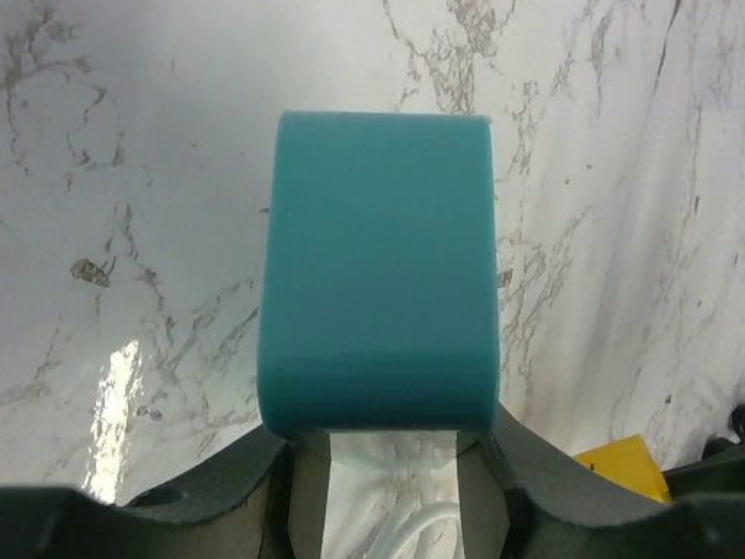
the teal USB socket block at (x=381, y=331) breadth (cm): 4
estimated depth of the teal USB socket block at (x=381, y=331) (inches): 3
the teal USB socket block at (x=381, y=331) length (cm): 5
